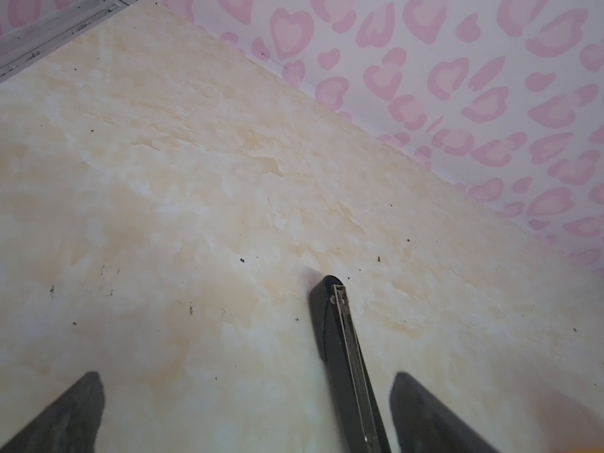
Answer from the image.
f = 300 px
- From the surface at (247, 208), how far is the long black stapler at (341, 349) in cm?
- 15.2 centimeters.
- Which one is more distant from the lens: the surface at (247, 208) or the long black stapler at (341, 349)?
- The surface at (247, 208).
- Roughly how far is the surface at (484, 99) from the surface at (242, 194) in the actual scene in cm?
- 47.7 centimeters.
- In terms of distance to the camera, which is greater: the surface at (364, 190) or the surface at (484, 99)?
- The surface at (484, 99).
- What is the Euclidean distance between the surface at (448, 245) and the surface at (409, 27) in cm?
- 31.9 centimeters.
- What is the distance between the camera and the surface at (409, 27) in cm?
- 49.6 centimeters.
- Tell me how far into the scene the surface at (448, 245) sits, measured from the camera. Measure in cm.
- 50.3 centimeters.
